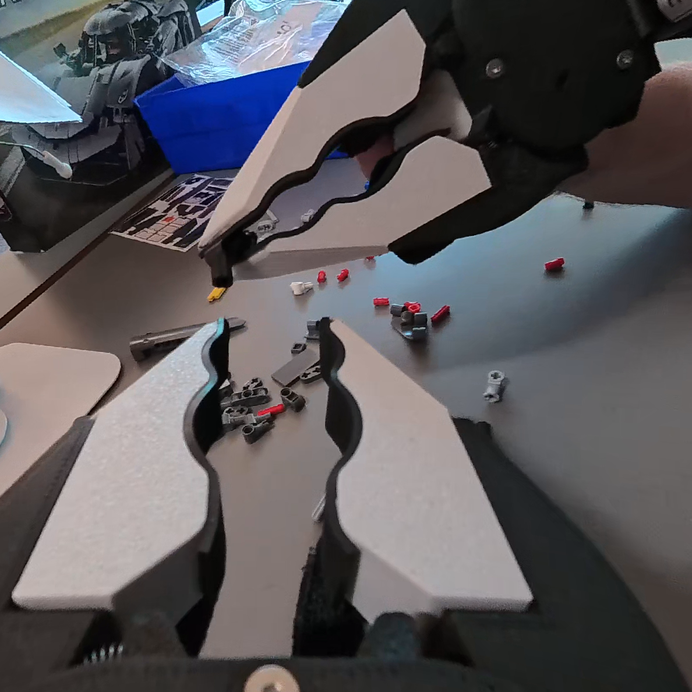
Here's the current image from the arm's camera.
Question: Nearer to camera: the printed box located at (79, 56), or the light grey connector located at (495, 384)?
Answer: The light grey connector

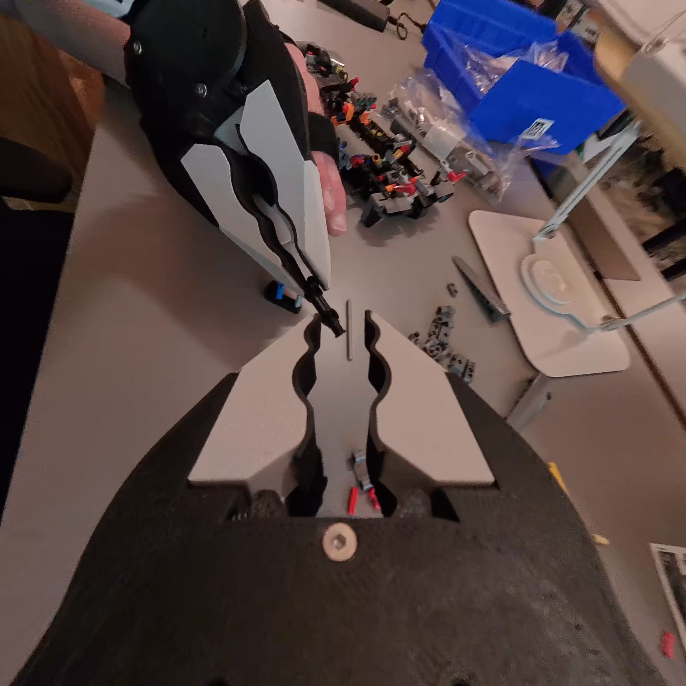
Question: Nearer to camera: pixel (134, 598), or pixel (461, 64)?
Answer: Pixel (134, 598)

